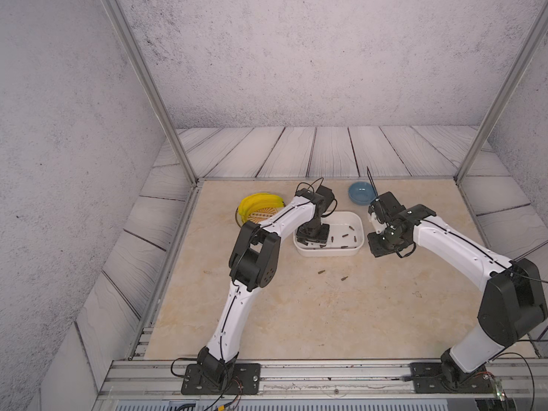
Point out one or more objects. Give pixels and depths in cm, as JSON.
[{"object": "yellow bananas", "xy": [250, 203], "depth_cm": 107.8}, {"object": "aluminium rail frame", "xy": [300, 385], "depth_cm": 74.1}, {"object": "blue bowl", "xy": [359, 193], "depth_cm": 116.5}]
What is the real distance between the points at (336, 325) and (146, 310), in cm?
61.8
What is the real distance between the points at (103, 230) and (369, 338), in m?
0.785
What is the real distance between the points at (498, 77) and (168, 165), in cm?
121.3
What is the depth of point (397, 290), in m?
0.909
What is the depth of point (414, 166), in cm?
123.4
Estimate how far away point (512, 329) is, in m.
0.447
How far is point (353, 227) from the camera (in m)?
1.055
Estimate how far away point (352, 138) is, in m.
1.120
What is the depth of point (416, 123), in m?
1.069
